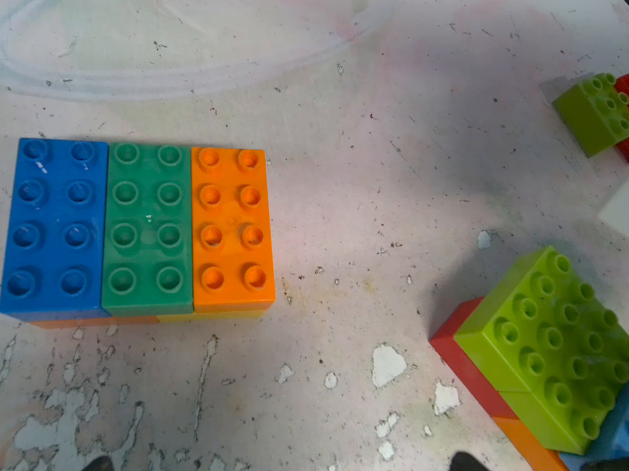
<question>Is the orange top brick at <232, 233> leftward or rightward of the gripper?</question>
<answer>Left.</answer>
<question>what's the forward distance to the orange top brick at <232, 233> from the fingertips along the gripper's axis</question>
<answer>6.8 cm.</answer>
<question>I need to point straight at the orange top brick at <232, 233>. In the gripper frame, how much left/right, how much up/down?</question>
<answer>2.0 cm left; 3.3 cm up.</answer>
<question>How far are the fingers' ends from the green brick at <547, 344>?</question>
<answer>12.6 cm.</answer>
